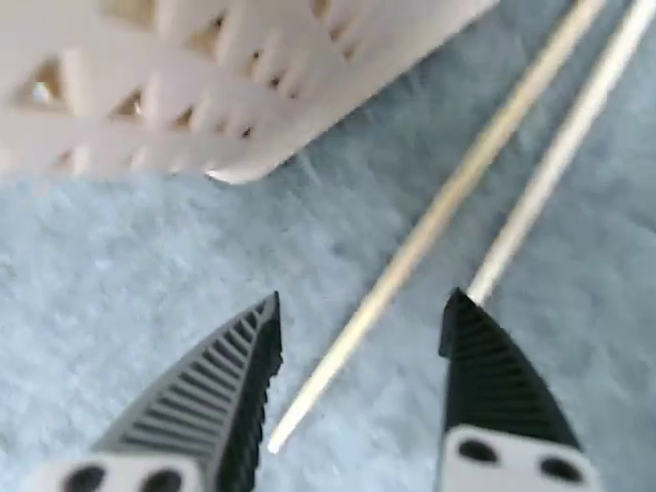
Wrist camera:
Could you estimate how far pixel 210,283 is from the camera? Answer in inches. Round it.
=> ~7 inches.
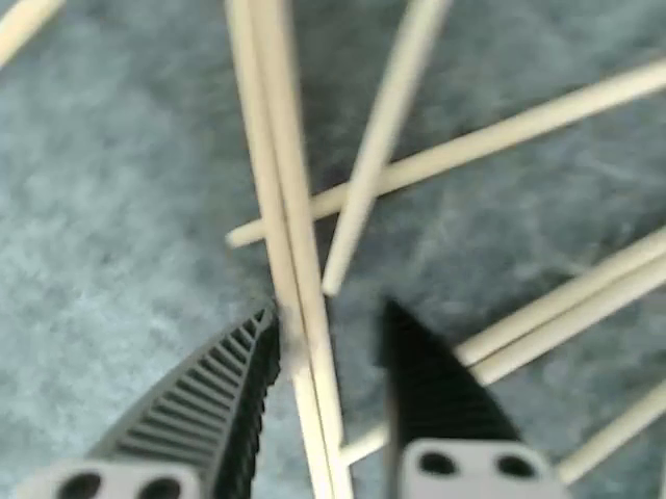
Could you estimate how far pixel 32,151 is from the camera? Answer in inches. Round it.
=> ~4 inches.
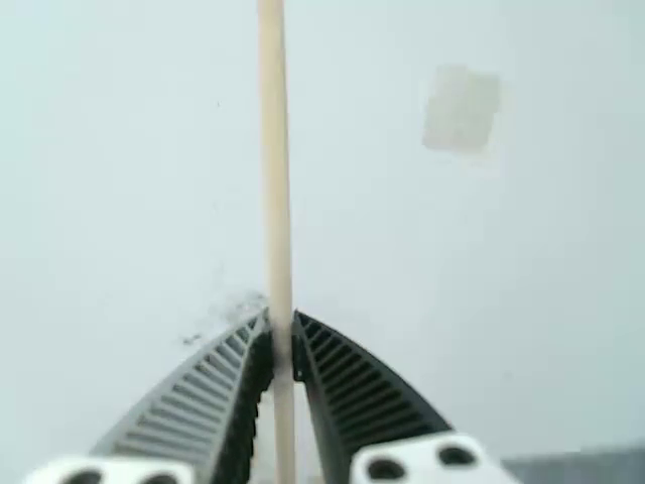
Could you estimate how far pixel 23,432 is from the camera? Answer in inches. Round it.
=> ~16 inches.
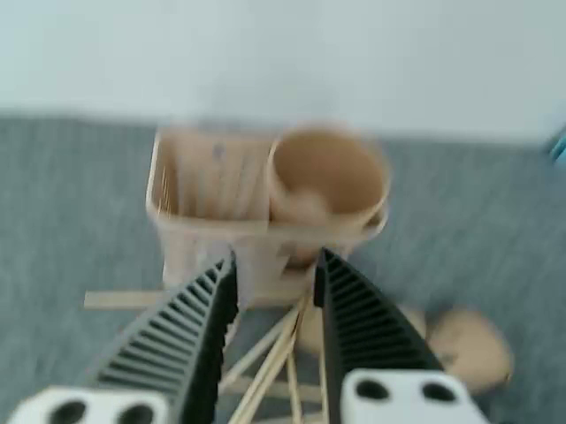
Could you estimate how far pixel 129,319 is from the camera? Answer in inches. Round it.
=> ~13 inches.
